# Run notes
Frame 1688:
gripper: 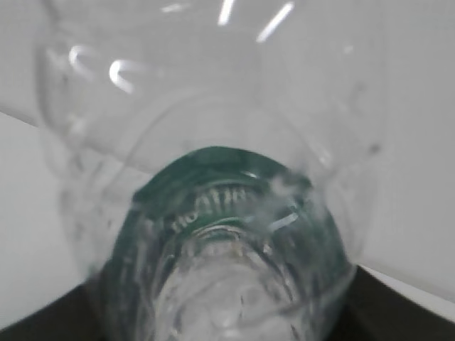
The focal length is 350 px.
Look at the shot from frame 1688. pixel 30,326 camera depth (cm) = 6.3
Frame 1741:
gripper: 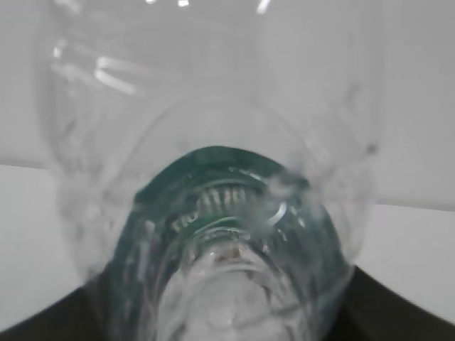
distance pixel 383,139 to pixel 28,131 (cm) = 58.2
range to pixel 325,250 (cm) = 9.5
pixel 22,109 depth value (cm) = 59.4
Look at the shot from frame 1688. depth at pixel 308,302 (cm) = 9.8
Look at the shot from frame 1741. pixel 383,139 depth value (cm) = 49.5
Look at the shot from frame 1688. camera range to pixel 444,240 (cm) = 42.7
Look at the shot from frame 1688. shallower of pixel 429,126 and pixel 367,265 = pixel 429,126
